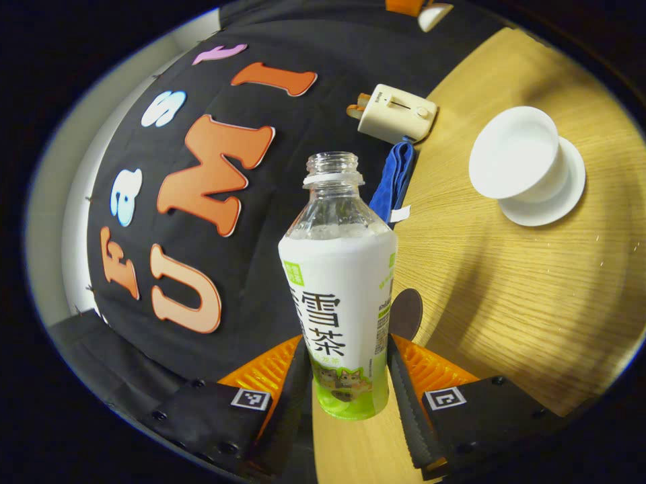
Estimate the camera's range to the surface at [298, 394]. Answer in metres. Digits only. 0.080
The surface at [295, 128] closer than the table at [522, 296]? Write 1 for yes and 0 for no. 0
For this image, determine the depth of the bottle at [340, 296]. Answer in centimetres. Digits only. 8.4
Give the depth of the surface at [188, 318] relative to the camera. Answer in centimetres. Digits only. 56.6
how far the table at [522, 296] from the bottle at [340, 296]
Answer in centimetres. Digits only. 12.0
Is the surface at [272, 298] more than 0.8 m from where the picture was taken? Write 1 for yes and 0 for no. 0
